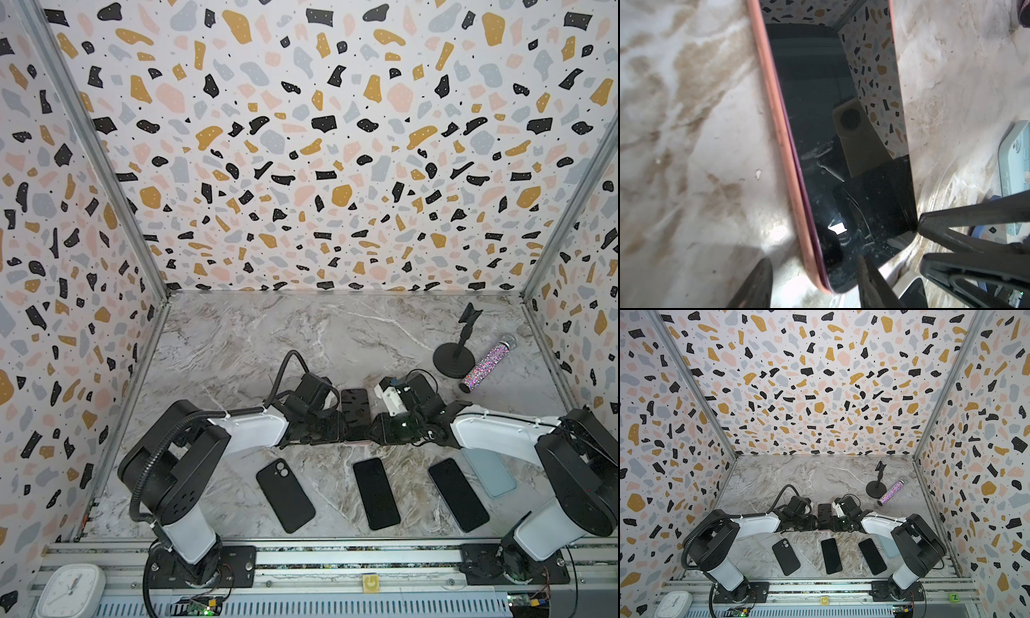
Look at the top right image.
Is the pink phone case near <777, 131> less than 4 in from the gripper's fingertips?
yes
